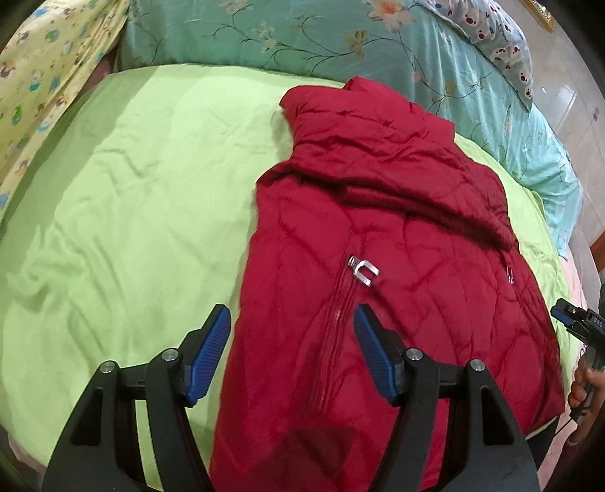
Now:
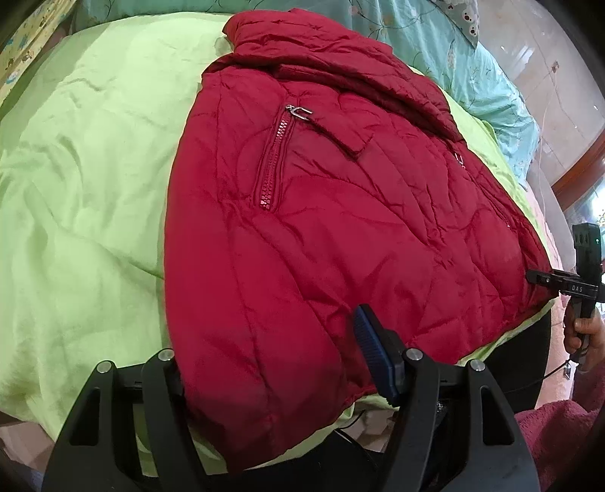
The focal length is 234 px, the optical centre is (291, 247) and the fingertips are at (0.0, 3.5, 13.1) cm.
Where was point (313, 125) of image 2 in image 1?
[375, 293]
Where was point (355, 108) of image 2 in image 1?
[419, 244]
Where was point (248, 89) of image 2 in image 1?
[309, 230]
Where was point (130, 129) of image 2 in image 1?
[175, 261]
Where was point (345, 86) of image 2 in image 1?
[411, 211]
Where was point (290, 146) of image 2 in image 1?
[348, 324]
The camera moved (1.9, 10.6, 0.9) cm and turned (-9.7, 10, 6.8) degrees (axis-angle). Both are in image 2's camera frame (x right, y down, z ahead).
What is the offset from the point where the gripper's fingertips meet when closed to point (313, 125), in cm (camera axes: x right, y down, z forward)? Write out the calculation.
Same point in image 1: (375, 293)
Lens distortion: too large to triangulate
Depth: about 18.9 cm
Right of the camera: about 1.9 cm
Down from the camera: about -11.0 cm
From the fingertips = (right, down, depth) - fingertips = (1.9, -11.0, 18.9) - (0.0, 3.5, 13.1) = (1.9, -14.5, 5.8) cm
Between the fingers? no
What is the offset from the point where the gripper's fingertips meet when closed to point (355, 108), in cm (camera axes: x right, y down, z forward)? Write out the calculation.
Same point in image 1: (419, 244)
Lens distortion: too large to triangulate
Depth: about 23.5 cm
Right of the camera: about 7.5 cm
Down from the camera: about -16.5 cm
From the fingertips = (right, down, depth) - fingertips = (7.5, -16.5, 23.5) - (0.0, 3.5, 13.1) = (7.5, -20.0, 10.4) cm
Between the fingers? no
